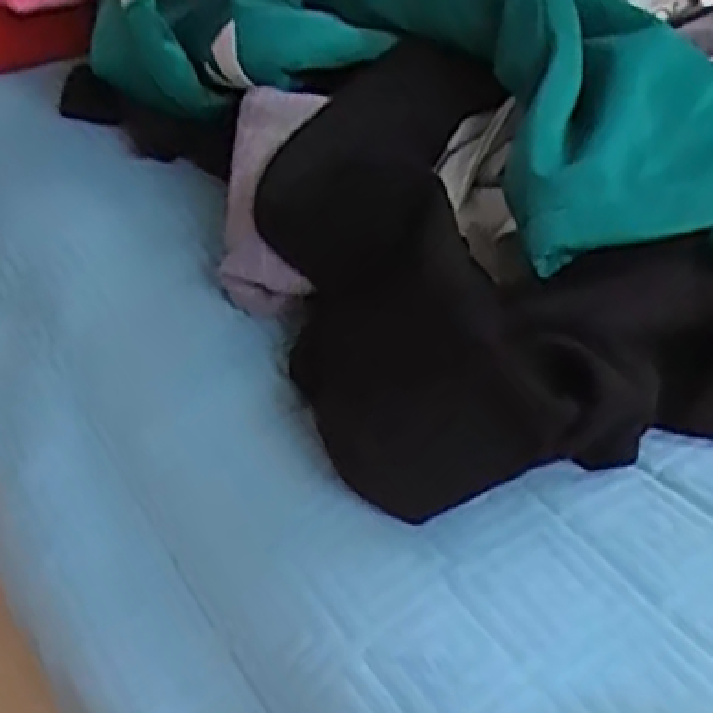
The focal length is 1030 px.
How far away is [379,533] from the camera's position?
0.520m

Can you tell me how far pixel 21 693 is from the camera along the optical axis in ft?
3.040

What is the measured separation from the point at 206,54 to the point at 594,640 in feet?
1.603

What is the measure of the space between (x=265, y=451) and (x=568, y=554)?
0.176 meters

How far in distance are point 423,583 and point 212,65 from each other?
1.371 feet

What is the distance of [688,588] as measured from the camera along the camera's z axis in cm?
48.6

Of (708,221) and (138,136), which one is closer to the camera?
(708,221)

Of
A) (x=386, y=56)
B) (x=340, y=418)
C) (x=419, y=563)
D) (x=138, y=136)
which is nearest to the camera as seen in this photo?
(x=419, y=563)

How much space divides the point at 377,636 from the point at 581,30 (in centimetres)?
34.0

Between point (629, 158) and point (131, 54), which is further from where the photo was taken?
point (131, 54)

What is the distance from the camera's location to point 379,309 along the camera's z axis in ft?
1.836

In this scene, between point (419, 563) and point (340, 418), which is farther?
point (340, 418)

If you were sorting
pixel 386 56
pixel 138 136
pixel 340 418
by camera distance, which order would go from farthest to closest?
pixel 138 136
pixel 386 56
pixel 340 418

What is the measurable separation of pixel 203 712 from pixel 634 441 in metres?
0.263

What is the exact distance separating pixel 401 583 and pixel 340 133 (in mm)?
286

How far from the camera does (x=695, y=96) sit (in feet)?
1.778

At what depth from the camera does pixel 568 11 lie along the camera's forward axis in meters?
0.566

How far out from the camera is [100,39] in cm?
74.2

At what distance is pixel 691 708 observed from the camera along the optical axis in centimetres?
44.0

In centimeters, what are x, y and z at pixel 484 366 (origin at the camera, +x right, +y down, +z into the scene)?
(6.3, 0.5, 51.2)

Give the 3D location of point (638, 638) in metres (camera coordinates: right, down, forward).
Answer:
(0.126, 0.126, 0.464)

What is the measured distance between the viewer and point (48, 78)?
0.995 metres

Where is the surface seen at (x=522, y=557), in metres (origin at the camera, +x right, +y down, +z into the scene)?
(0.081, 0.098, 0.506)
